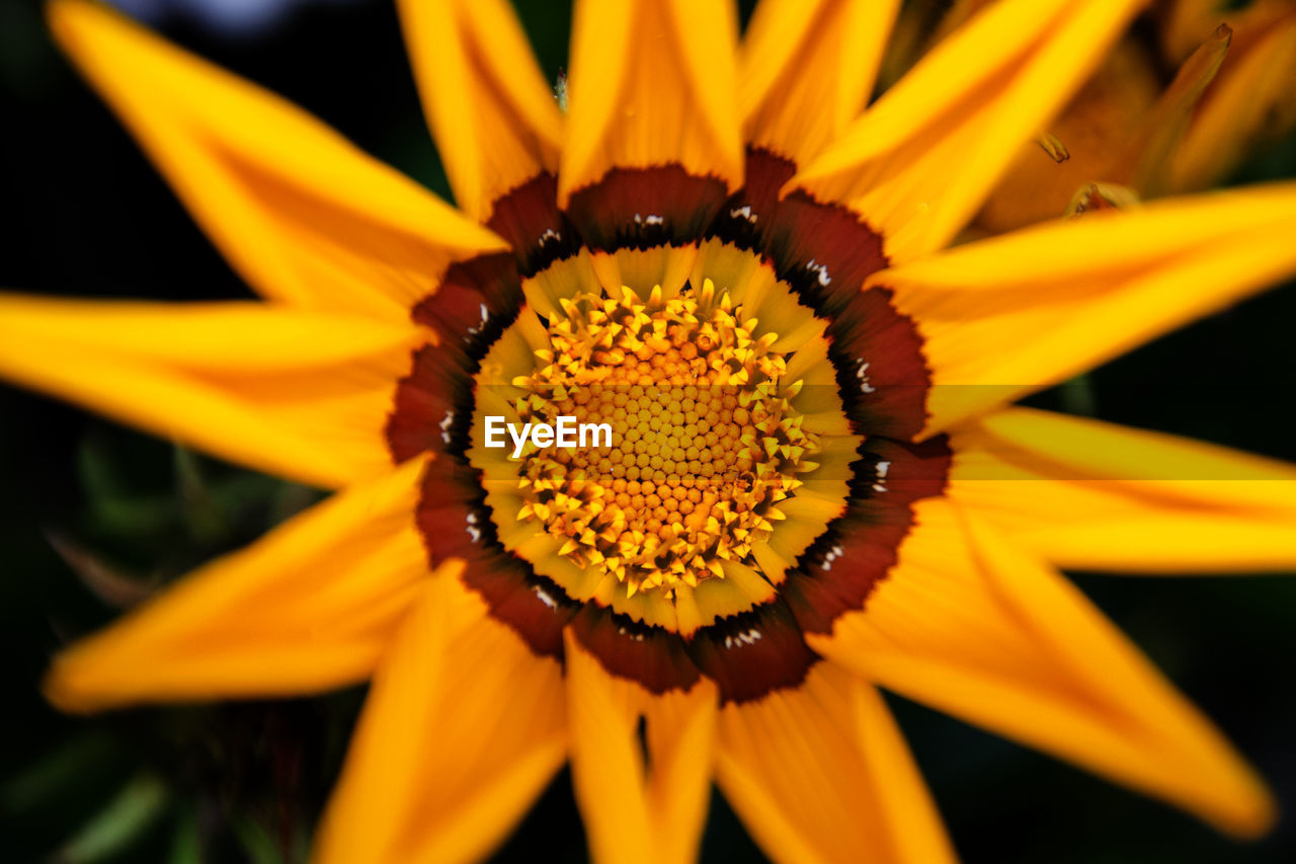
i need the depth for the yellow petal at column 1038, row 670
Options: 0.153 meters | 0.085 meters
0.085 meters

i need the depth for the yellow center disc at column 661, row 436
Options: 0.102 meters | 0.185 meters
0.102 meters

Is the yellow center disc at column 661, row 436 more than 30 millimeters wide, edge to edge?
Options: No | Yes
No

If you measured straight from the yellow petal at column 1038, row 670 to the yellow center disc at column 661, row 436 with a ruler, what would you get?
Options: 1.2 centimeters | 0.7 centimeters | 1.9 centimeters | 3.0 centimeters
3.0 centimeters

